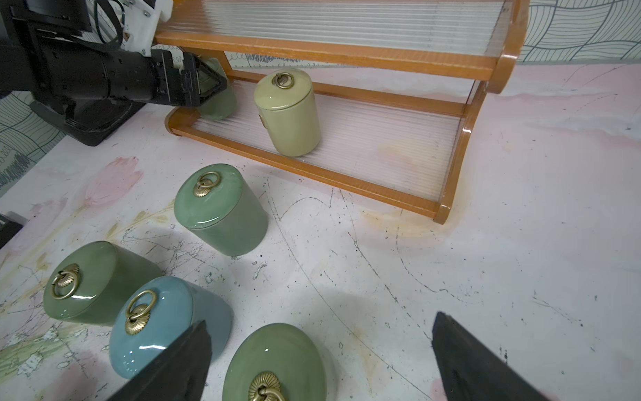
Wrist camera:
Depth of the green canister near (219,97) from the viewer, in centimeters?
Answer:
It's 40.6cm away.
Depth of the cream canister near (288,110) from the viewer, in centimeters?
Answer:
That's 28.8cm.
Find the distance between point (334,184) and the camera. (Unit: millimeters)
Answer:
About 313mm.
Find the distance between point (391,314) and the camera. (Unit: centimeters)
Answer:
I'd estimate 24.2cm.
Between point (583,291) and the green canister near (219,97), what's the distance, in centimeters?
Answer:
About 53.0cm, straight-line.
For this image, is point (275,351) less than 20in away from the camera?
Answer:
Yes.
